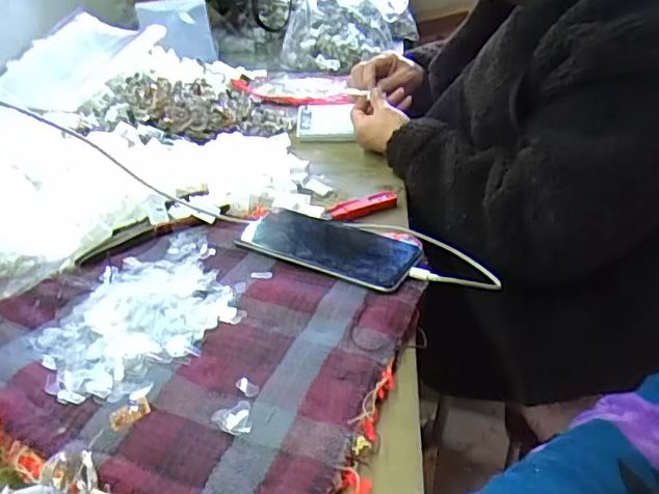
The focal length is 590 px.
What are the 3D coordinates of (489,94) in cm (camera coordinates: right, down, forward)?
(17.6, -16.8, 64.6)

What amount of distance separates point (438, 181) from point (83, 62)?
2.429ft

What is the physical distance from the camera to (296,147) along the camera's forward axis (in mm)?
823

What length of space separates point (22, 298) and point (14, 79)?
2.199 feet

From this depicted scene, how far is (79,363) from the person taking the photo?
0.395 metres

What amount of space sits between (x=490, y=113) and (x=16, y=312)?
0.506m

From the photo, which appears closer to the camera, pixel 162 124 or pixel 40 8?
pixel 162 124

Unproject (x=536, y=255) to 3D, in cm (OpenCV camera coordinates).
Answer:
(21.8, 0.9, 61.7)

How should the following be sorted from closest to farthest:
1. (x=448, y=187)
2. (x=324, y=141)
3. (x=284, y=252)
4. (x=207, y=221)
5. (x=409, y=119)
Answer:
(x=284, y=252) → (x=207, y=221) → (x=448, y=187) → (x=409, y=119) → (x=324, y=141)

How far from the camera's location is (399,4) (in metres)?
1.965

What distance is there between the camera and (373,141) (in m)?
0.797

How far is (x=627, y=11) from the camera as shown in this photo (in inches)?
20.85

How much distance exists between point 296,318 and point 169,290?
0.351 ft

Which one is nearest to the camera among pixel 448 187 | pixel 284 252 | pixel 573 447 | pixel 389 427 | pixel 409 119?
pixel 573 447

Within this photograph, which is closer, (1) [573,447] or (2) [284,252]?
(1) [573,447]

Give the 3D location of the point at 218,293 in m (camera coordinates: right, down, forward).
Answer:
(-0.089, 0.037, 0.474)

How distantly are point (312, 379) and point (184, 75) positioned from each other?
35.34 inches

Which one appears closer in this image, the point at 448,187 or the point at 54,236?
the point at 54,236

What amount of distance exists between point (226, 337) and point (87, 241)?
20.0 centimetres

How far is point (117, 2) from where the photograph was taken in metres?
1.400

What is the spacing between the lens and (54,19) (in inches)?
44.83

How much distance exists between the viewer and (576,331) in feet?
2.468

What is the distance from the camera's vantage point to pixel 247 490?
1.041 feet
